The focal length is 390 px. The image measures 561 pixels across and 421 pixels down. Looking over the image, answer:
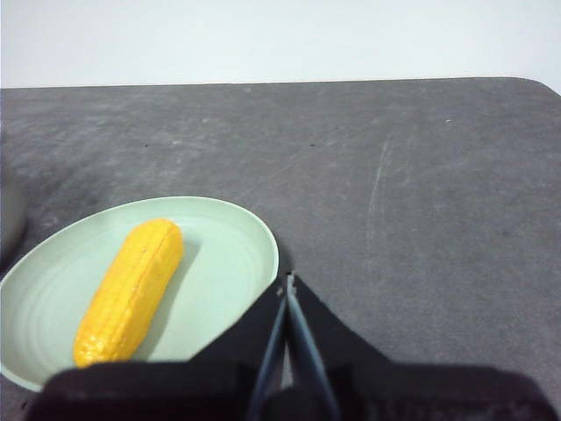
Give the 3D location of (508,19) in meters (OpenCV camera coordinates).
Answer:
(0.365, -0.313, 0.652)

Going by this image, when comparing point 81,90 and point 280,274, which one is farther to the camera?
point 81,90

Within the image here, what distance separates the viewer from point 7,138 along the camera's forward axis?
0.591 metres

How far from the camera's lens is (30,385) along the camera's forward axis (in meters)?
0.214

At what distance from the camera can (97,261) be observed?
13.02 inches

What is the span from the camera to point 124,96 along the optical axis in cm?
74.2

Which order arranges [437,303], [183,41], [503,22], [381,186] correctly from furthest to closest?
[183,41]
[503,22]
[381,186]
[437,303]

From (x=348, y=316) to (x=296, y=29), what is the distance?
58.5cm

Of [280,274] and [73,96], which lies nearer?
[280,274]

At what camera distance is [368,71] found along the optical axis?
28.74 inches

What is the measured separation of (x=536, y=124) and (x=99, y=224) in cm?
54.5

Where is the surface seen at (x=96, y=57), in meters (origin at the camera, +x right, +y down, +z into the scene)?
(-0.374, -0.298, 0.780)

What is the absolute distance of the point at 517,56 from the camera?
68.1 centimetres

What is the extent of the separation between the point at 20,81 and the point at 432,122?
2.689 feet

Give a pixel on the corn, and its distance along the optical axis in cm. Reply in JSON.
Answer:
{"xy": [132, 289], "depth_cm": 25.4}

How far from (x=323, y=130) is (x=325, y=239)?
250 millimetres

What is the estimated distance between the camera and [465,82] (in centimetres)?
70.1

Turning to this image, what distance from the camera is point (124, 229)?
0.357 m
